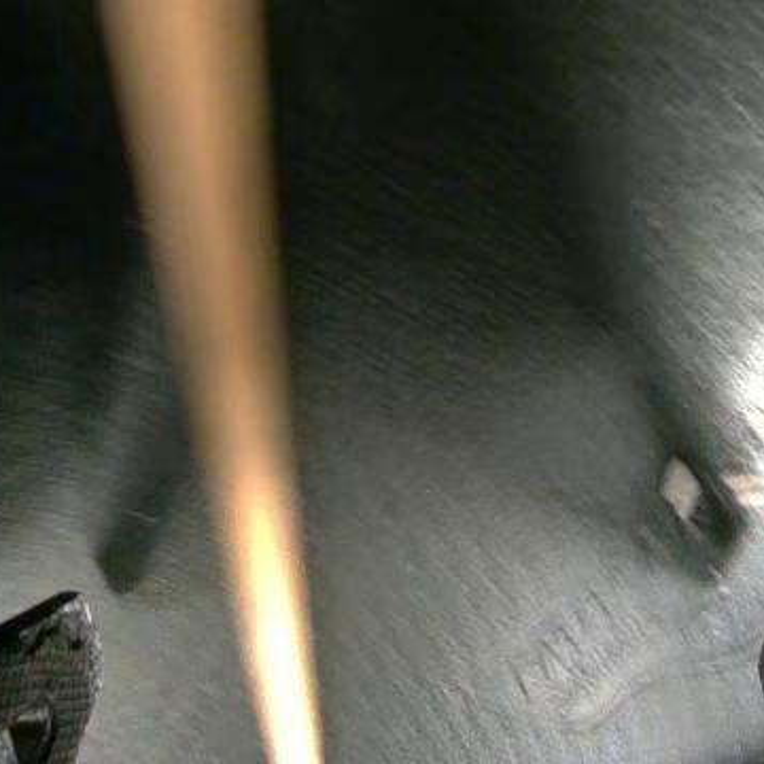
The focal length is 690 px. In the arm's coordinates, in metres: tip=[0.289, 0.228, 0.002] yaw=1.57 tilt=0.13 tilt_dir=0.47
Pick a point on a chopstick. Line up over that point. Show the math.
Chopstick: pixel (226, 425)
Spot straight below the gripper: (415, 579)
Error right in the image ≈ -0.024 m
Error up in the image ≈ 0.029 m
Image right, in the arm's axes = (cos(yaw), sin(yaw)) = (cos(1.57), sin(1.57)) = (0.001, 1.000)
Image up, in the arm's axes = (-sin(yaw), cos(yaw)) = (-1.000, 0.001)
Move = error right × image right + error up × image up = -0.024 × (0.001, 1.000) + 0.029 × (-1.000, 0.001) = (-0.029, -0.024) m
New position = tip + move = (0.289, 0.228) + (-0.029, -0.024) = (0.260, 0.204) m
Distance to move = √((-0.029)² + (-0.024)²) = 0.038 m
Lined up before moving (within 0.02 m)? 0.038 ≥ 0.02, so no
